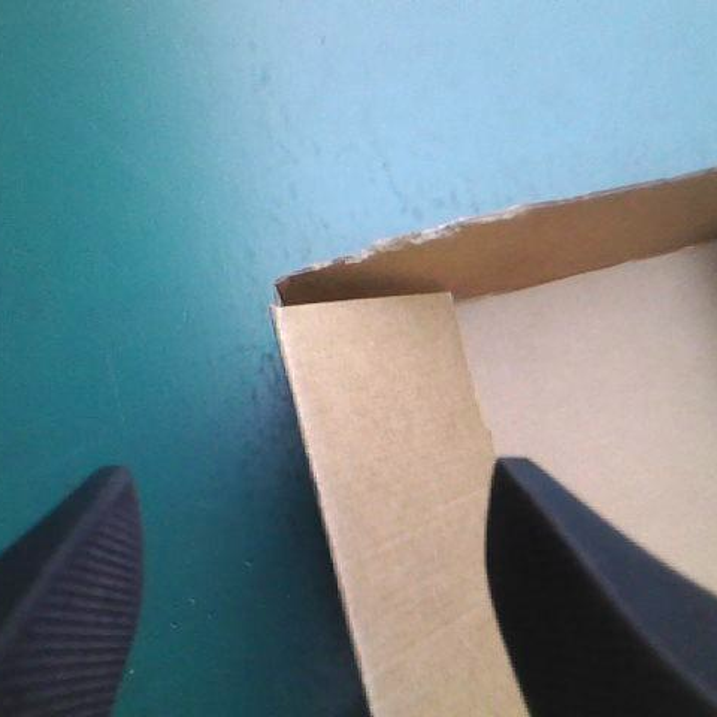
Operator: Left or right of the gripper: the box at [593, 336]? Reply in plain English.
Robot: To reach the box at [593, 336], the hand has to go right.
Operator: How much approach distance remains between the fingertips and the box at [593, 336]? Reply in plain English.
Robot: In the pointing direction, the distance still to close between the jaws and the box at [593, 336] is 20.8 centimeters.
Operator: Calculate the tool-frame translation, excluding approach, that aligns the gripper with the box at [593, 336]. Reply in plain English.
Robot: In the gripper's frame, pointing the fingers straight at the box at [593, 336] calls for a shift of 12.9 centimeters right and 5.3 centimeters down.
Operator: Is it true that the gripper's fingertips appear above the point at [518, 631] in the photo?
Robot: Yes.
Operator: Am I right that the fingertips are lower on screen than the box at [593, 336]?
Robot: Yes.
